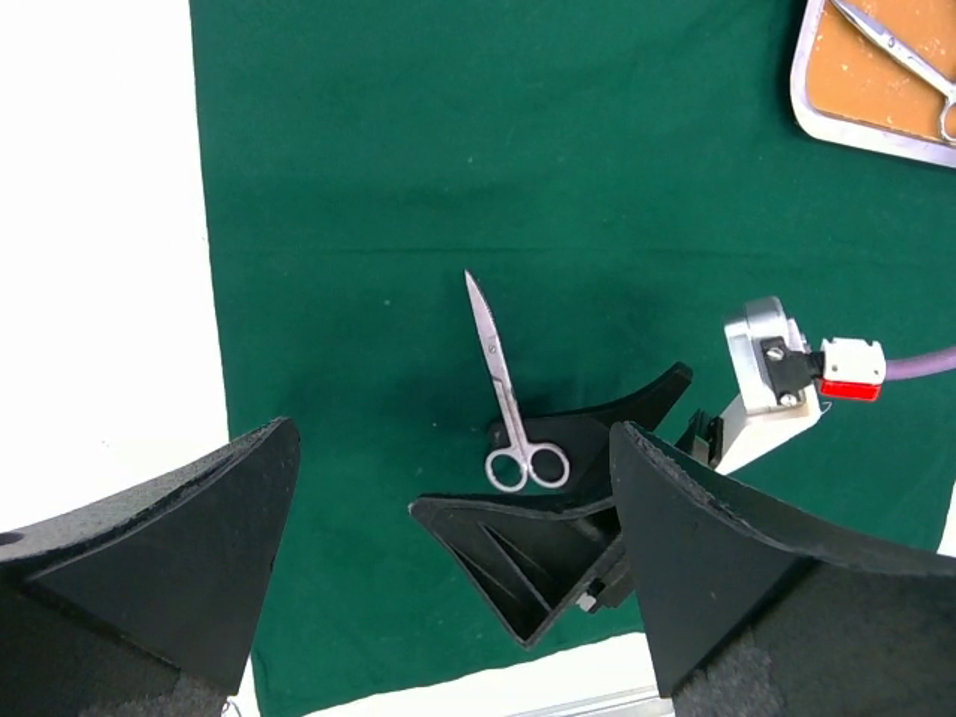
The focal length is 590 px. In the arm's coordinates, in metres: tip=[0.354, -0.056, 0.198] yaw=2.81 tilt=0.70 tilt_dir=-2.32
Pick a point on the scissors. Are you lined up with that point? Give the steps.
Scissors: at (519, 451)
Going straight down, the gripper lands at: (359, 315)
Offset right in the image ≈ 0.088 m
Offset up in the image ≈ -0.084 m
Image right, in the arm's axes = (cos(yaw), sin(yaw)) = (cos(2.81), sin(2.81)) = (-0.946, 0.326)
Image up, in the arm's axes = (-sin(yaw), cos(yaw)) = (-0.326, -0.946)
Move = offset right × image right + offset up × image up = 0.088 × (-0.946, 0.326) + (-0.084) × (-0.326, -0.946) = (-0.056, 0.108) m
New position = tip + move = (0.354, -0.056) + (-0.056, 0.108) = (0.298, 0.052) m
Length of the move = √((-0.056)² + 0.108²) = 0.122 m
Lined up (within 0.02 m)? 0.122 ≥ 0.02, so no
